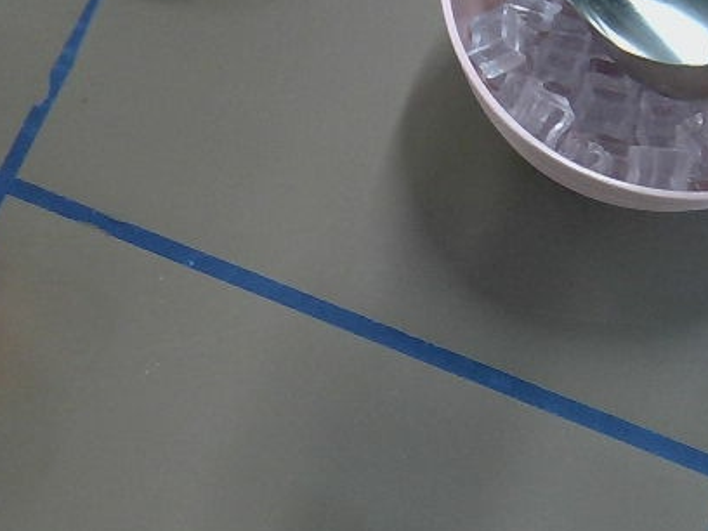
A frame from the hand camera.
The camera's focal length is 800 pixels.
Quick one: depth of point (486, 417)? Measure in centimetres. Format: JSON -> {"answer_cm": 38}
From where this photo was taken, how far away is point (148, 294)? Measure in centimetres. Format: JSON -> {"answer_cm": 41}
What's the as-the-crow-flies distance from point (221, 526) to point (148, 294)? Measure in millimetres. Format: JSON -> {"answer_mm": 121}
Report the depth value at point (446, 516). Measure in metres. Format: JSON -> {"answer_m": 0.37}
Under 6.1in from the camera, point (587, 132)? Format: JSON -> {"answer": false}
